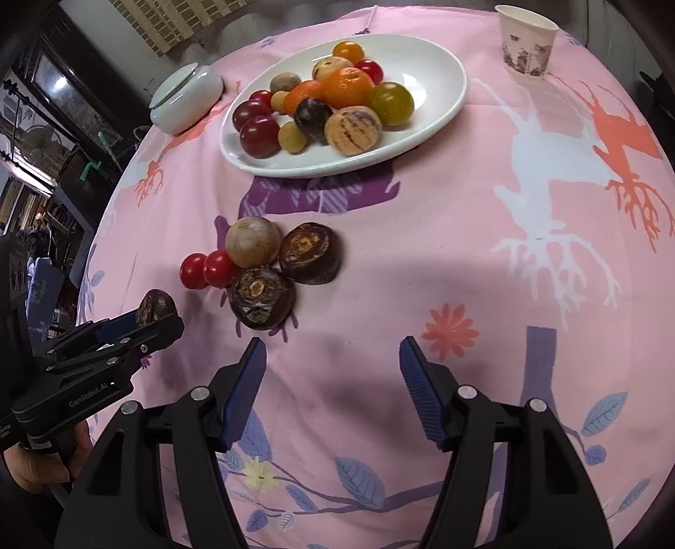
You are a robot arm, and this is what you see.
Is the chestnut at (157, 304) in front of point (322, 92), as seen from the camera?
Yes.
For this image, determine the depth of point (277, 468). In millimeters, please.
Roughly 144 mm.
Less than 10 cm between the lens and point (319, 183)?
No.
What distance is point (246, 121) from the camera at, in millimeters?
The depth is 215 mm.
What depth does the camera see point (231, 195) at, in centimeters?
The depth is 23.5 cm.
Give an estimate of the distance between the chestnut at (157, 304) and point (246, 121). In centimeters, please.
Estimated: 18.8 cm.
